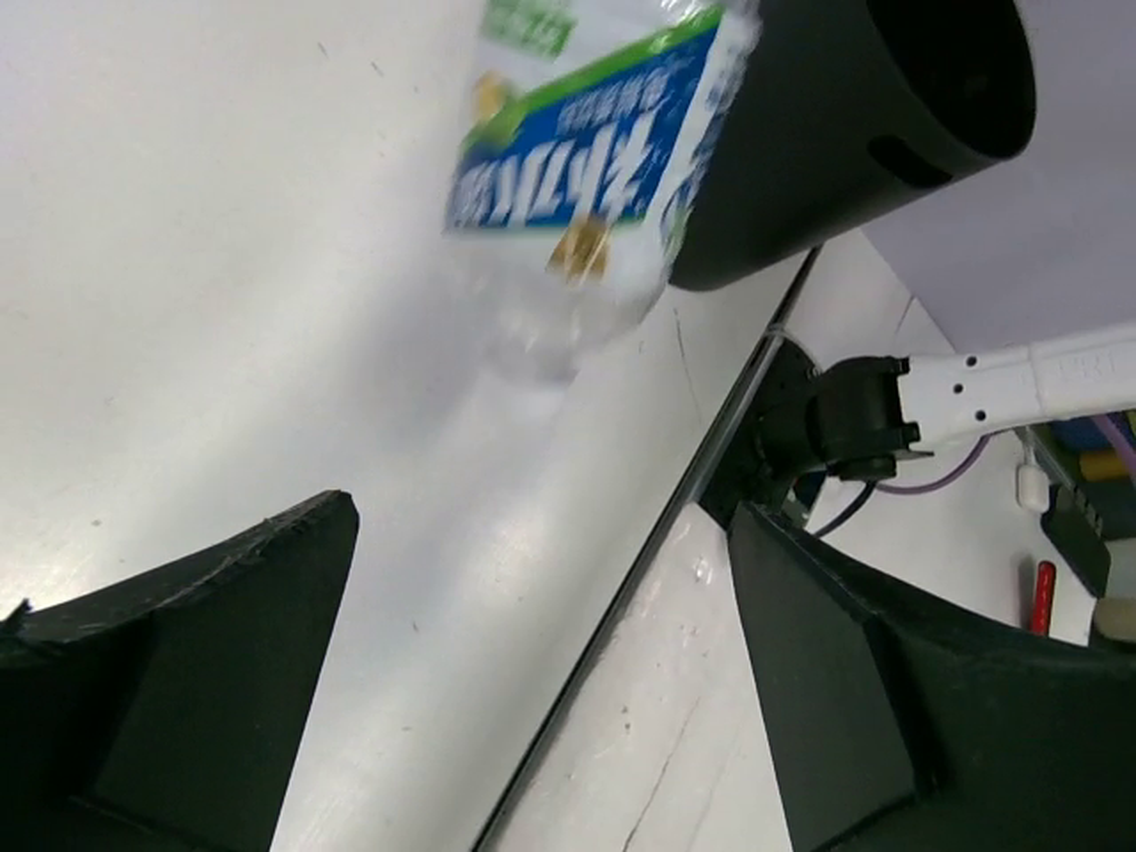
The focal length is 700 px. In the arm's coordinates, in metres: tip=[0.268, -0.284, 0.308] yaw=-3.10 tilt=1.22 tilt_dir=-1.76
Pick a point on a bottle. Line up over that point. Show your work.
Bottle: at (600, 98)
Going straight down, the gripper lands at: (294, 579)
Gap right in the picture ≈ 0.004 m
Gap up in the picture ≈ 0.093 m
Picture right, in the arm's axes = (cos(yaw), sin(yaw)) = (cos(-3.10), sin(-3.10)) = (-0.999, -0.042)
Picture up, in the arm's axes = (-sin(yaw), cos(yaw)) = (0.042, -0.999)
Move = gap right · picture right + gap up · picture up = 0.004 · (-0.999, -0.042) + 0.093 · (0.042, -0.999) = (0.000, -0.093) m
Goal = tip + move = (0.268, -0.284) + (0.000, -0.093) = (0.268, -0.377) m
Length of the move = √(0.000² + (-0.093)²) = 0.093 m
Lined up to begin with (within 0.02 m)? 0.093 ≥ 0.02, so no
